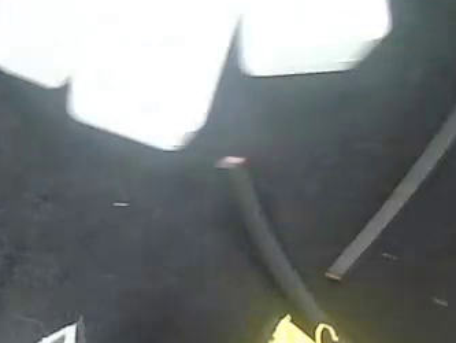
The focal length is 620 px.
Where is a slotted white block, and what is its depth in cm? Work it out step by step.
Position in the image: (317, 13)
Endpoints: (244, 6), (388, 6)
Size in the image = 388 - 244 = 144 px
Real size ~ 3.4 cm
Distance from the camera = focal length * real size / size in the image = 620 * 3.4 / 144 = 14.6 cm
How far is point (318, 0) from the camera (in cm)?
14.6
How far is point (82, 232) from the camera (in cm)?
15.7
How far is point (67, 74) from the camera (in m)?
0.144
